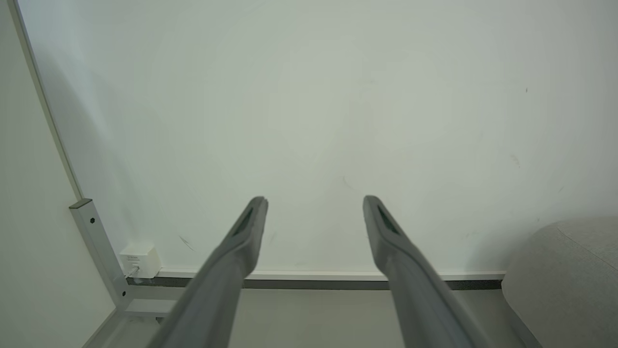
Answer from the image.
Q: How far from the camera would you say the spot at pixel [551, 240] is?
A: About 47.3 centimeters
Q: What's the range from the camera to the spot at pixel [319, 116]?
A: About 53.9 centimeters
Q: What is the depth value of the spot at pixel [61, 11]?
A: About 47.2 centimeters
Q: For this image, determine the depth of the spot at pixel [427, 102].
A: About 52.0 centimeters
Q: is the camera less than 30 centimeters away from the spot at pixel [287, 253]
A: No
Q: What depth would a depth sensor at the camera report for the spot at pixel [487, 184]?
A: About 58.9 centimeters
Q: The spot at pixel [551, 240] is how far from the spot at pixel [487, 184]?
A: About 17.6 centimeters
